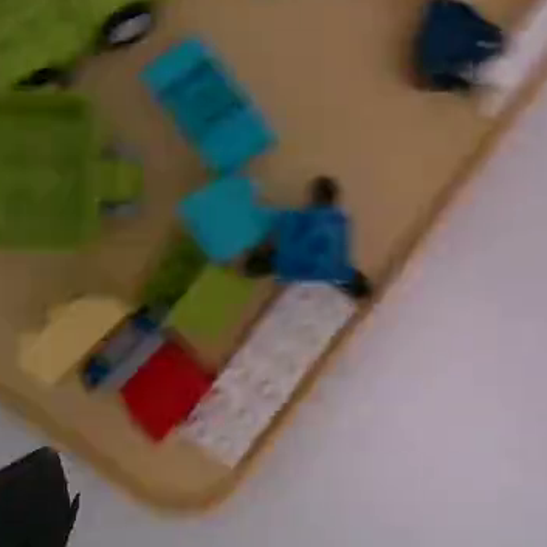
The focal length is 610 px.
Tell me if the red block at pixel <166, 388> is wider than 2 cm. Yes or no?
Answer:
Yes.
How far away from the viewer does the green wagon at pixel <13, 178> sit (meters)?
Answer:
Roughly 0.248 m.
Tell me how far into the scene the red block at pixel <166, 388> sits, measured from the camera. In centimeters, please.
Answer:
Roughly 26.9 cm.
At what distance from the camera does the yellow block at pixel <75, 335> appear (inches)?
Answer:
Roughly 10.1 in.
